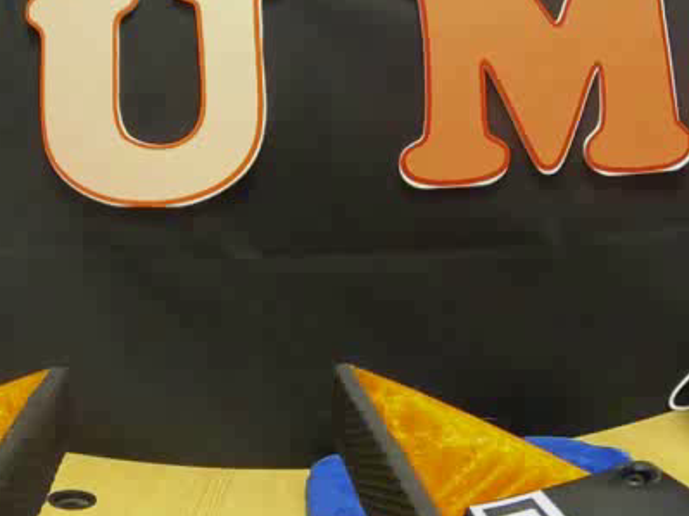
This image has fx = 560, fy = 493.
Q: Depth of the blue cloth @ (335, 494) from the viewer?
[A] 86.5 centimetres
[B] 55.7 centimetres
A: B
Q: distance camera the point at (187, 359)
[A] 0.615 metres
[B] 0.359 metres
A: A
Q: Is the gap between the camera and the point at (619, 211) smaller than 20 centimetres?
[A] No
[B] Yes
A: A
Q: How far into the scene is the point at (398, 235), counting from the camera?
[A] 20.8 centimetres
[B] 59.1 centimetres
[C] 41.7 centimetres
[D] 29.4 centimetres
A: B
